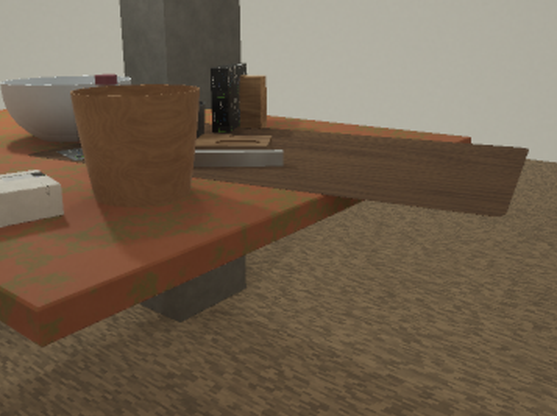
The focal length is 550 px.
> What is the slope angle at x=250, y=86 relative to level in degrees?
90
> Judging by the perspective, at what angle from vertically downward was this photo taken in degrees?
72
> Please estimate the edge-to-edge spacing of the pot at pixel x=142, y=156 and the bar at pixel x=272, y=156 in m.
0.071
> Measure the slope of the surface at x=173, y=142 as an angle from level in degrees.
82
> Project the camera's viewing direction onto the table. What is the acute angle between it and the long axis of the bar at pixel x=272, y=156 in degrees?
90
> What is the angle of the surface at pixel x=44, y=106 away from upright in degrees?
12
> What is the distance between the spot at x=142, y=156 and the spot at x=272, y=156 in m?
0.234
